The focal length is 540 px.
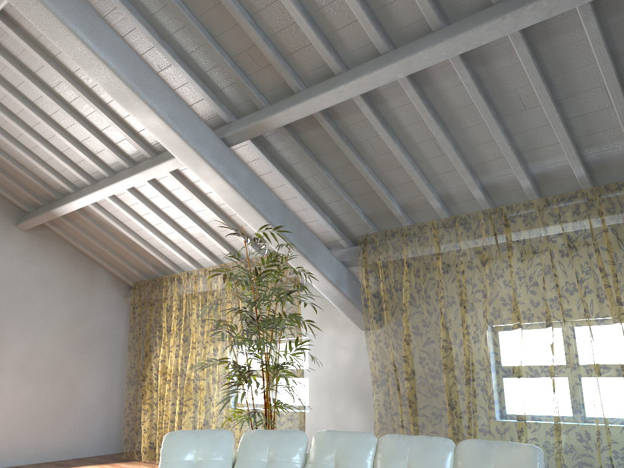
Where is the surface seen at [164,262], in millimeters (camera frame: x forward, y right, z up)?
(7762, -2114, -407)

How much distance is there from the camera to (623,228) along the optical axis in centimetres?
949

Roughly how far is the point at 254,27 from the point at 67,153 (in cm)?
332

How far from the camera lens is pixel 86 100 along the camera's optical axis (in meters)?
5.37

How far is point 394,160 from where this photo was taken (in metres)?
4.93

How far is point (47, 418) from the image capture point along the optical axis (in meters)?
7.64

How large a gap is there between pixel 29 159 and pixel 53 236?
191 centimetres

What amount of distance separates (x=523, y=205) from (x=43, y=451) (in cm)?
906

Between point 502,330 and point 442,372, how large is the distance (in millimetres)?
1517

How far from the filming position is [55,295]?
8.02 metres

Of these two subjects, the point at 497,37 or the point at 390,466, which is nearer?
the point at 390,466

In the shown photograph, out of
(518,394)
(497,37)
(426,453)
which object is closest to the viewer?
(426,453)

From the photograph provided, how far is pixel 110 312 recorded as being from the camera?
8.64 meters

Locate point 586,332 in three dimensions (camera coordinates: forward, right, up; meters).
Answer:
(9.25, 4.70, -1.68)

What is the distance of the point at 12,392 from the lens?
24.1 ft

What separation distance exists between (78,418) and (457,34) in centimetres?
743

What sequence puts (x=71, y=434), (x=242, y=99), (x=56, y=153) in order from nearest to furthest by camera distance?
1. (x=242, y=99)
2. (x=56, y=153)
3. (x=71, y=434)

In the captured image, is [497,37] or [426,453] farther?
[497,37]

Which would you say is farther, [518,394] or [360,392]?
[518,394]

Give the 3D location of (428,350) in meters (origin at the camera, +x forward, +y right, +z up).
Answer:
(11.24, 2.42, -2.42)

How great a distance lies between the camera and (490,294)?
10662mm

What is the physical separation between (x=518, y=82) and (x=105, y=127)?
13.5 feet

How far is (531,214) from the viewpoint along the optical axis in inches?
408
